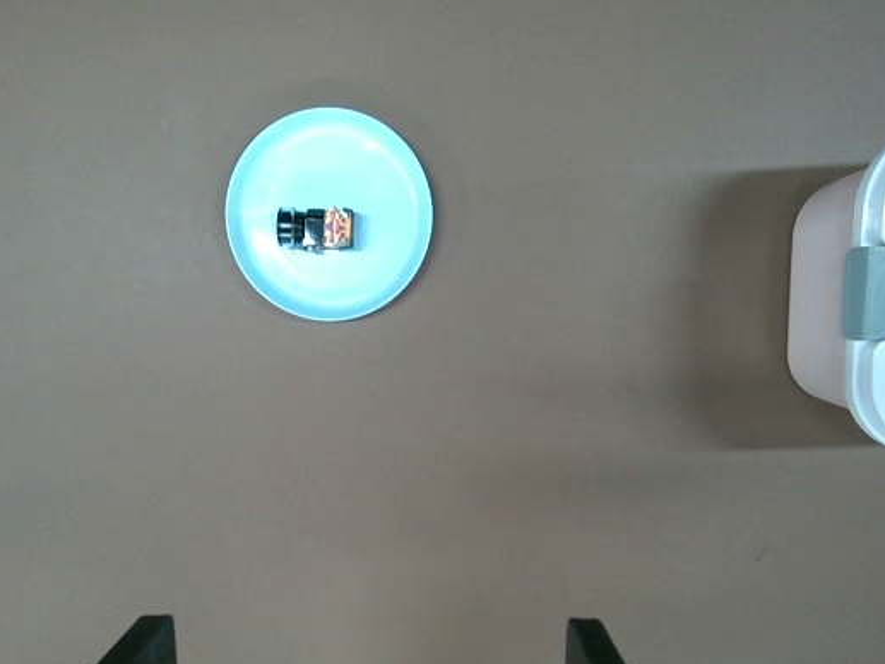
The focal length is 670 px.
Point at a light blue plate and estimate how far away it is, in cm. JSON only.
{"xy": [317, 158], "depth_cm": 59.5}
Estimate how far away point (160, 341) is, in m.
0.63
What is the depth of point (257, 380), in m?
0.63
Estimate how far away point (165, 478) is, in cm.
65.0
